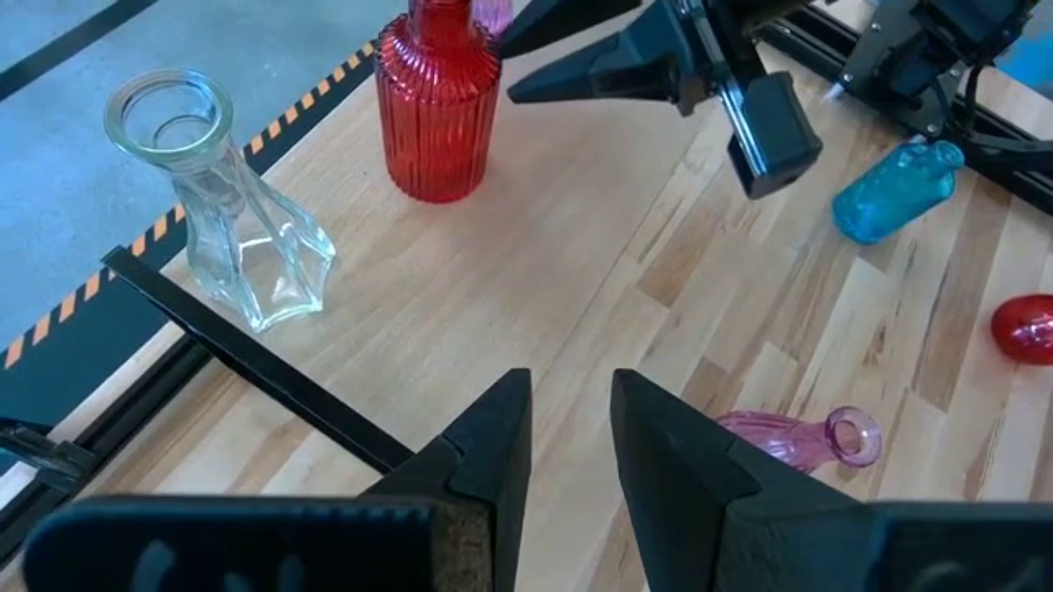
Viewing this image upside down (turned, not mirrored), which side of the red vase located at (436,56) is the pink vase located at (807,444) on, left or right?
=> left
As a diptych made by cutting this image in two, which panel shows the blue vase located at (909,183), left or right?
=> right
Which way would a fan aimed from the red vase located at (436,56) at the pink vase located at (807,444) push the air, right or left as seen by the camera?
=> right
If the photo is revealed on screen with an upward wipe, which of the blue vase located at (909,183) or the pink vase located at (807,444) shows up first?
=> the pink vase
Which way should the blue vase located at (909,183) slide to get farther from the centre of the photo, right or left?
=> right
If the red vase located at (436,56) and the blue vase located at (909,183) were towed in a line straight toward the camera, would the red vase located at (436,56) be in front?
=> yes
